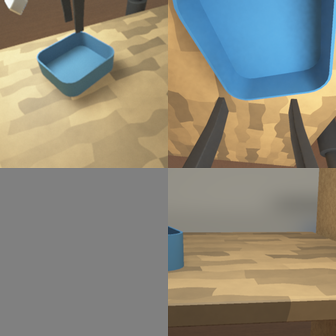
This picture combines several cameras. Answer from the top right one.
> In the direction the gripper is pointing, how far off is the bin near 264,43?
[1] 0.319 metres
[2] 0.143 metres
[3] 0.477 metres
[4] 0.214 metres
2
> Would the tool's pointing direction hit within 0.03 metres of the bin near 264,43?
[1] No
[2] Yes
2
